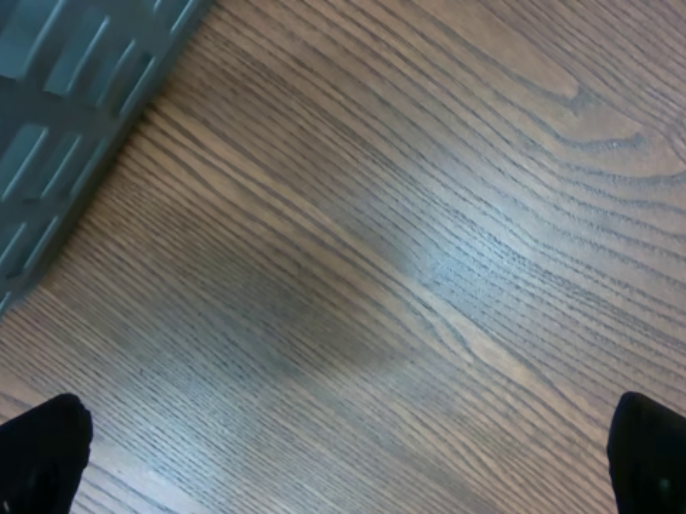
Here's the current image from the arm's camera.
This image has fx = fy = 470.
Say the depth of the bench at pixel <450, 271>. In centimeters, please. 23.0 centimetres
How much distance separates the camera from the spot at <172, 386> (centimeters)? 23.4 centimetres
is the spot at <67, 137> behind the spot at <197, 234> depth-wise no
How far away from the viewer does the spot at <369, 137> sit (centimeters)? 22.3 centimetres
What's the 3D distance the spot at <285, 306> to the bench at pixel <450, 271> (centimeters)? 8.4 centimetres
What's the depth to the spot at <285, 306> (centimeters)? 23.1 centimetres
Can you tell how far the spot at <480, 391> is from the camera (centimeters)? 23.6 centimetres
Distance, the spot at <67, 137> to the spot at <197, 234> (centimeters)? 8.5 centimetres
